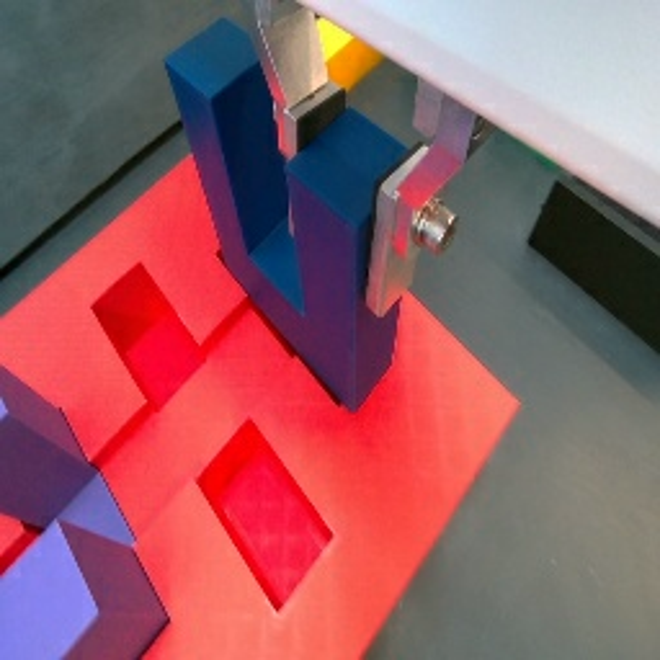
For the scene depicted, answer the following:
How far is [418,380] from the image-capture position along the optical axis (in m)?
0.205

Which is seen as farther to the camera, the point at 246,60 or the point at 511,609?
the point at 511,609

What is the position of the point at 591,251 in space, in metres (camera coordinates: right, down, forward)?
(0.176, -0.040, 0.261)

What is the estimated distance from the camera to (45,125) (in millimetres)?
308

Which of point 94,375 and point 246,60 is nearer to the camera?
point 246,60

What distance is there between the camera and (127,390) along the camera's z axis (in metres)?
0.210

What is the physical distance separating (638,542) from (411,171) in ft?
0.724

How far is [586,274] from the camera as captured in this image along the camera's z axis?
273mm

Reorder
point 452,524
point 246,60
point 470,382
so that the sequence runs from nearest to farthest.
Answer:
1. point 246,60
2. point 470,382
3. point 452,524

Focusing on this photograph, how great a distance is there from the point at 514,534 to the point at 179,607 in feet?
0.582

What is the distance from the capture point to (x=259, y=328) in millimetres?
231

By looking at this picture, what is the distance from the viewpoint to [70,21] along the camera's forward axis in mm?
309

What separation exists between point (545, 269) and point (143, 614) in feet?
0.952

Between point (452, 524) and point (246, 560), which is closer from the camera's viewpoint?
point (246, 560)

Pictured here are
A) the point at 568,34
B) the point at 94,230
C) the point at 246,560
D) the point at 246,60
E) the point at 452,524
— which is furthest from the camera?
the point at 94,230

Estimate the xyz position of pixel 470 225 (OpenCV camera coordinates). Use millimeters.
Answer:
(113, -61, 306)

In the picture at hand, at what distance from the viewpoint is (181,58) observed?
15.7 centimetres

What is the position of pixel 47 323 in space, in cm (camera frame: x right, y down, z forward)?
(-15.6, -0.4, 22.7)

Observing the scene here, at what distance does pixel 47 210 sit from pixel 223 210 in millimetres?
211

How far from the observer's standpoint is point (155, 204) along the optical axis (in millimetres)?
256

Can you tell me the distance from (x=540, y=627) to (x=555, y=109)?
21.8cm

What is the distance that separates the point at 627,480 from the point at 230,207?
249 millimetres

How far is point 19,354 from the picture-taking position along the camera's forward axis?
0.220 meters
